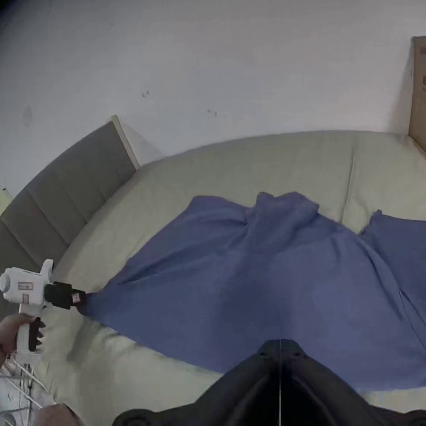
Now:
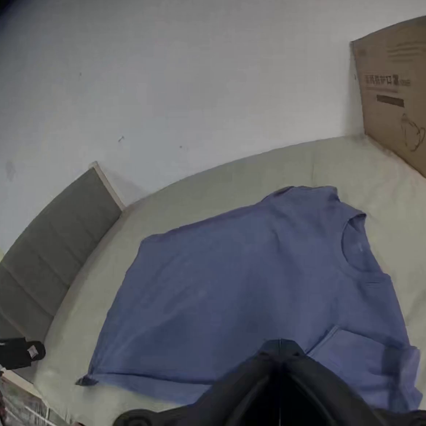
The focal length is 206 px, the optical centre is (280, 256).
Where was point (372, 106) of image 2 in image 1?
[424, 109]
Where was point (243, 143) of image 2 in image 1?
[277, 118]
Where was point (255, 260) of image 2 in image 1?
[276, 262]
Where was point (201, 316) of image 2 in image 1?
[206, 318]
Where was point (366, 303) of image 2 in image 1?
[392, 342]
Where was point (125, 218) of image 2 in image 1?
[139, 178]
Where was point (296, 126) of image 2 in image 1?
[339, 111]
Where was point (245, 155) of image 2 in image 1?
[278, 132]
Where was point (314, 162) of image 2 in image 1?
[353, 156]
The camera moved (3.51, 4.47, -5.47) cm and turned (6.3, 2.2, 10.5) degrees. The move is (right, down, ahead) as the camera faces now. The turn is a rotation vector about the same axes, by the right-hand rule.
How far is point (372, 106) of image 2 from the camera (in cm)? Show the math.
Match in image 1: (424, 109)
Lens distortion: too large to triangulate
Estimated depth: about 69.0 cm
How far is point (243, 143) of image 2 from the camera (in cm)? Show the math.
Match in image 1: (277, 118)
Lens distortion: too large to triangulate
Estimated depth: about 92.1 cm
